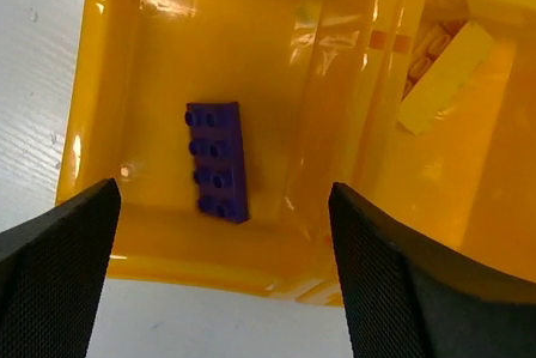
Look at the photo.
Prompt: Reading the picture as a north-up map, is the dark purple brick seen at (x=218, y=161) further north than the yellow brick seen at (x=445, y=77)?
Response: no

Prompt: Suppose the robot spins its wrist half a turn around the camera's viewing axis. Would the dark purple brick seen at (x=218, y=161) then appear left or right of the yellow brick seen at (x=445, y=77)?
Response: right

Prompt: Sliding the yellow brick seen at (x=445, y=77) toward the dark purple brick seen at (x=218, y=161)? Push it left or right, as the camera sees it?
Response: left

